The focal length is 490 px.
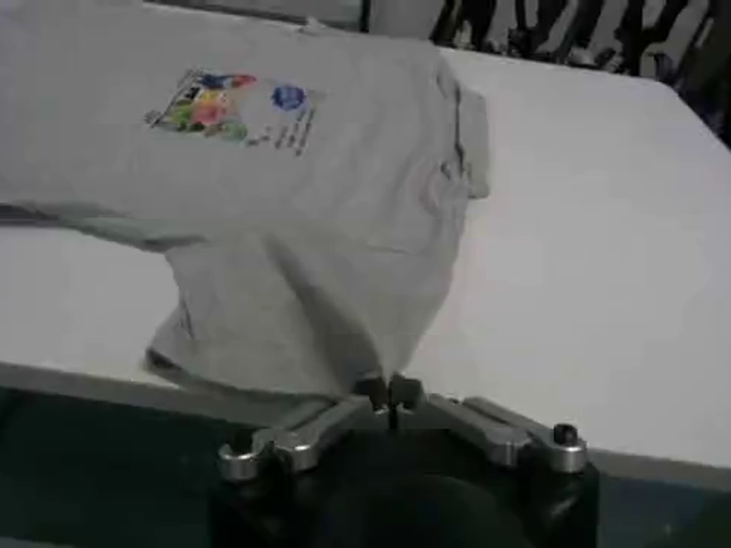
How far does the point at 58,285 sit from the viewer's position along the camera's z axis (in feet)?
1.00

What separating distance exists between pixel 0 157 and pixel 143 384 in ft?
0.85

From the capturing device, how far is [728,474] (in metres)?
0.26

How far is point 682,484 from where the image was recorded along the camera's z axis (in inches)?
10.62

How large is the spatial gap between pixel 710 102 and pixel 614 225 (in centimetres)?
98.5

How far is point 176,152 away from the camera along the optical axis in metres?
0.42

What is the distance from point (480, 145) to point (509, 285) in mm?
193

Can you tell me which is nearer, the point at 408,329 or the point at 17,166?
the point at 408,329

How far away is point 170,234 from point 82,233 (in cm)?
6.0

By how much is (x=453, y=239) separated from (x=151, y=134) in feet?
0.92

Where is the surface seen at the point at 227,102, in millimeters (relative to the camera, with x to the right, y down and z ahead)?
(-138, -172, 498)

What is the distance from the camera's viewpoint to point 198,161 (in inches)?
16.33

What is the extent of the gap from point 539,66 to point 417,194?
1.323ft

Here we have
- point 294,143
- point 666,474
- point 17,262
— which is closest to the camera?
point 666,474

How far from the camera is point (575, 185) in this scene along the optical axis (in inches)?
17.91

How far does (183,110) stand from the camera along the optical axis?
475 millimetres

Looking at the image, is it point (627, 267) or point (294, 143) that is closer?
point (627, 267)

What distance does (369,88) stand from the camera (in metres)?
0.56

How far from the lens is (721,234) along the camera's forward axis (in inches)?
16.65

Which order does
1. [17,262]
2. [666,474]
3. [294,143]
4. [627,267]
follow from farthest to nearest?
[294,143] → [627,267] → [17,262] → [666,474]

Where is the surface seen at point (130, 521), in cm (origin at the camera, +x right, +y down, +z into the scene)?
(-40.6, 42.7, 84.3)

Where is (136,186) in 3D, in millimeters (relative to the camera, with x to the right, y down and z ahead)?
(-175, -66, 379)

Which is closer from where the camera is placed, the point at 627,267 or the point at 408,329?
the point at 408,329
